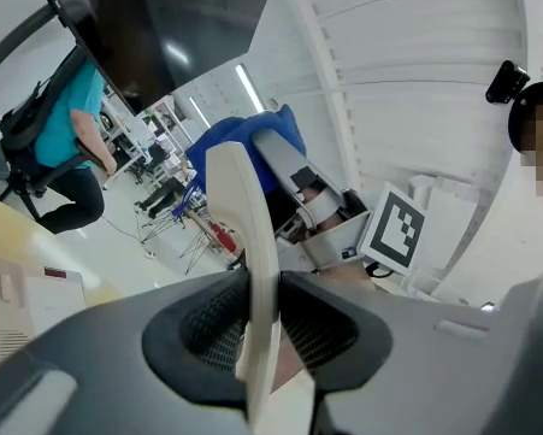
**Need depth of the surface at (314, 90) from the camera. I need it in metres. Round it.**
2.0

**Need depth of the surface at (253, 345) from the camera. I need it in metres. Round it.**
0.1

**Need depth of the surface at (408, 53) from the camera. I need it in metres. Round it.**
1.0

